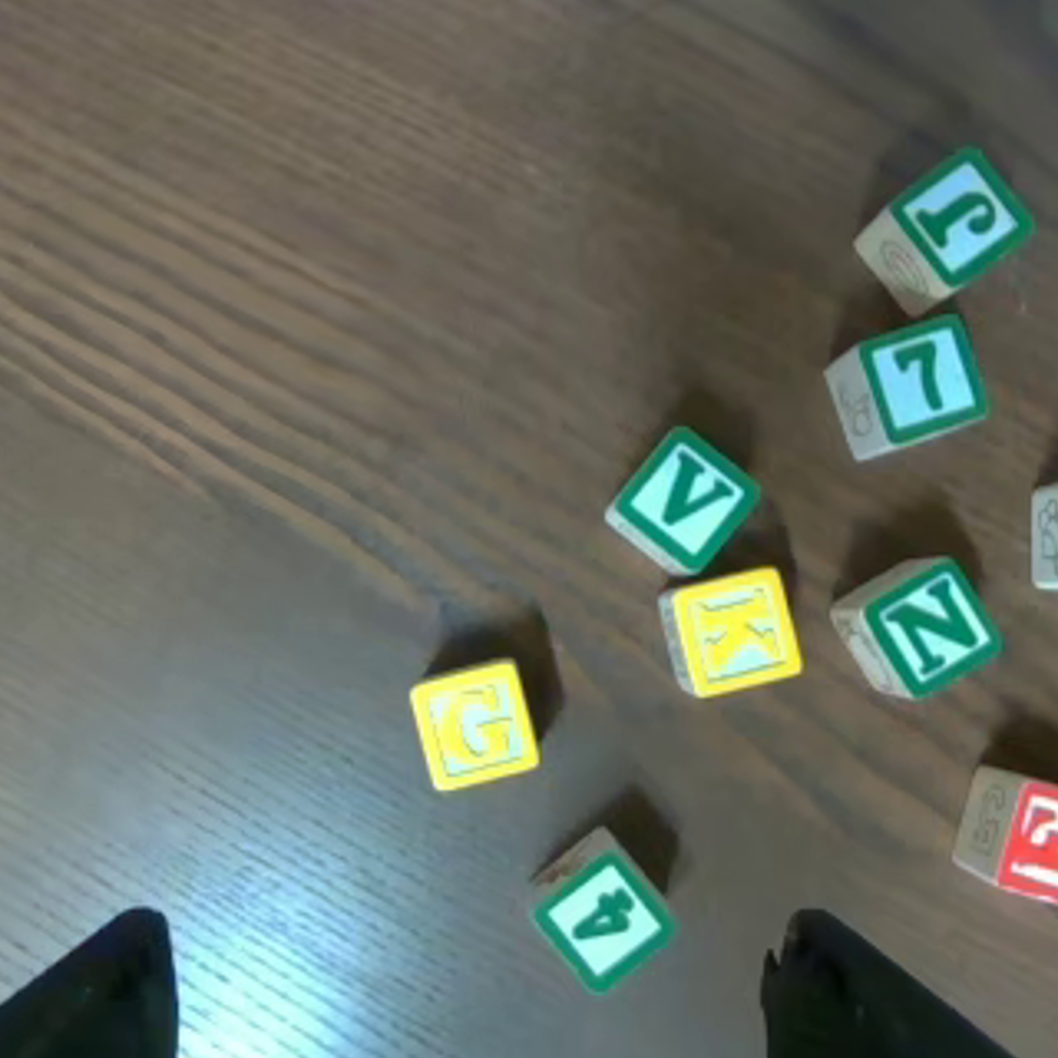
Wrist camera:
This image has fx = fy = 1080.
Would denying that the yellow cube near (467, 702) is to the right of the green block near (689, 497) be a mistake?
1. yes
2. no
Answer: 2
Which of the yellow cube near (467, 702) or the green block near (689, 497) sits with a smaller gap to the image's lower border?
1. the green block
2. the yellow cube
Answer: 2
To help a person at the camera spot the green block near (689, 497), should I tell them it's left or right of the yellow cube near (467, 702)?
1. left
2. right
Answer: 2
